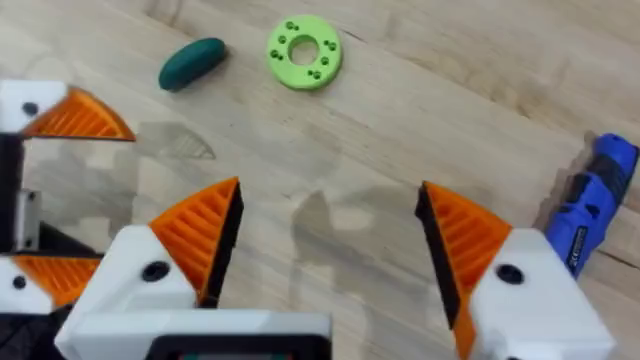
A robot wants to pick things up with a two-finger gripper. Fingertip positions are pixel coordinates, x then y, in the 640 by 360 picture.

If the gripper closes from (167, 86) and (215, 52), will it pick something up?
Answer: No

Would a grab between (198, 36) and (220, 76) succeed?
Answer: Yes

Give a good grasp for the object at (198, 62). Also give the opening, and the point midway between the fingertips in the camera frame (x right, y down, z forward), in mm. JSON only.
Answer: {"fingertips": [[180, 42], [208, 90]], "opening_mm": 71, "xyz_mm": [-160, -133, 448]}

